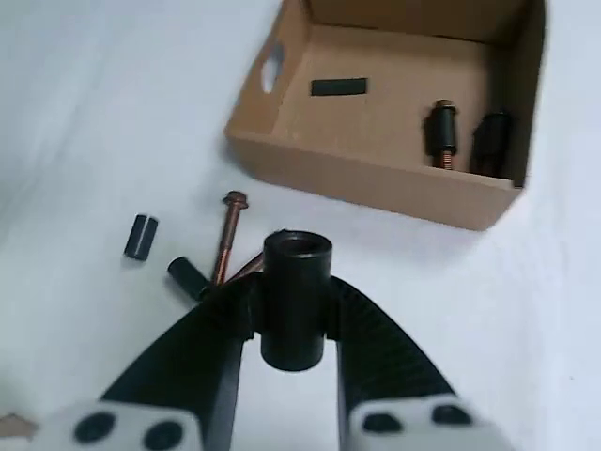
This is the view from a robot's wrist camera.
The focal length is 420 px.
The spot at pixel (262, 35) lies at roughly 42 cm from the camera.
The spot at pixel (288, 377) has a depth from the camera of 28 cm.
The spot at pixel (532, 298) sits 29 cm from the camera.
In camera coordinates, the spot at pixel (111, 412) has a depth of 8 cm.
